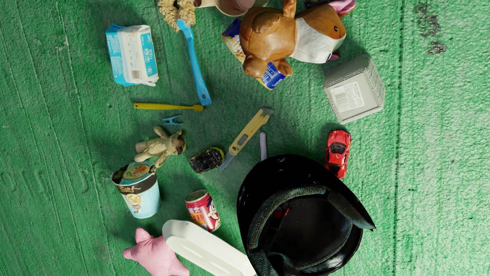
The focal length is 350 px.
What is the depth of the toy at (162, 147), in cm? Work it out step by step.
Edge pixels: (135, 147), (185, 147)
Real size ≈ 12.3 cm
Size in pixels = 185 − 135 = 50 px
Distance from the camera = focal length × real size / size in pixels = 350 × 12.3 / 50 = 86.1 cm
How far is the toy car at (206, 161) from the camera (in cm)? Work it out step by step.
Edge pixels: (191, 167), (223, 152)
Real size ≈ 8.5 cm
Size in pixels = √((223 − 191)² + (167 − 152)²) = 35 px
Distance from the camera = focal length × real size / size in pixels = 350 × 8.5 / 35 = 85.0 cm
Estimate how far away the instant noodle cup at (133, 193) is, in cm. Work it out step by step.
Edge pixels: (136, 161), (136, 218)
Real size ≈ 14.3 cm
Size in pixels = 218 − 161 = 57 px
Distance from the camera = focal length × real size / size in pixels = 350 × 14.3 / 57 = 87.8 cm
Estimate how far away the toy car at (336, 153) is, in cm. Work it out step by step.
Edge pixels: (344, 130), (337, 177)
Real size ≈ 9.7 cm
Size in pixels = √((344 − 337)² + (177 − 130)²) = 48 px
Distance from the camera = focal length × real size / size in pixels = 350 × 9.7 / 48 = 70.7 cm
